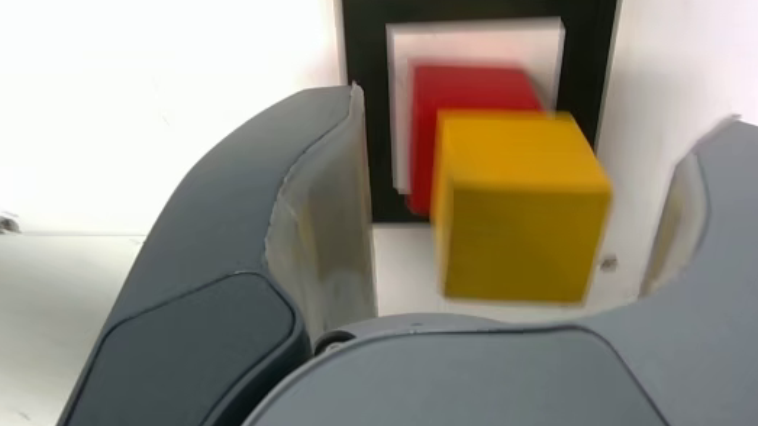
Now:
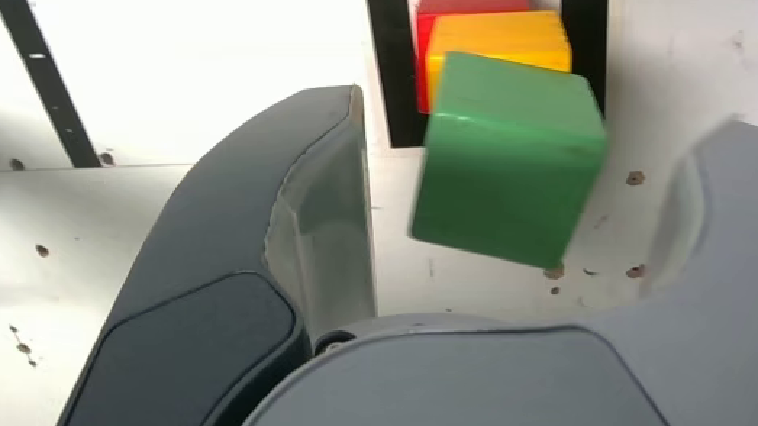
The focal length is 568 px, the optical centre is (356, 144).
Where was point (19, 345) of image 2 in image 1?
out of view
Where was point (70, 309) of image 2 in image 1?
out of view
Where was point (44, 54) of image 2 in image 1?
out of view
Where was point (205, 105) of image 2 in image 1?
[137, 170]
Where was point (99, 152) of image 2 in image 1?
out of view
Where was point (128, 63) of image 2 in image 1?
[41, 118]
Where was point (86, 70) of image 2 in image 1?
out of view
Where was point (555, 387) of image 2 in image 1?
on the gripper
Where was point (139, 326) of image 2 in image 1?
on the gripper
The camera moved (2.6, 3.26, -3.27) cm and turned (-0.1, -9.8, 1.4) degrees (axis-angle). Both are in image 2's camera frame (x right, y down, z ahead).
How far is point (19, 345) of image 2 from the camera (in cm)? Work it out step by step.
Match in image 1: out of view, so can't triangulate
Depth ≈ 43.1 cm
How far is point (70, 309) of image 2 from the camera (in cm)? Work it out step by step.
Match in image 1: out of view, so can't triangulate
Depth ≈ 39.4 cm
